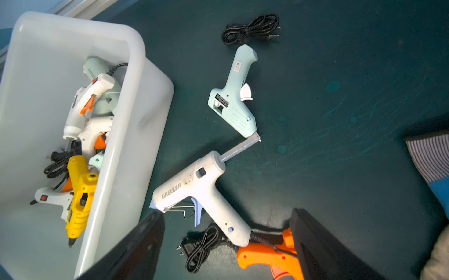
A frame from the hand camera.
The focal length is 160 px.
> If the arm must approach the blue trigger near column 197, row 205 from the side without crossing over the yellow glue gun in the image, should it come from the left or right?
right
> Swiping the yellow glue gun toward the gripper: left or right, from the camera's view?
right
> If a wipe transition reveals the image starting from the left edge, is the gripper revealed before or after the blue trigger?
after
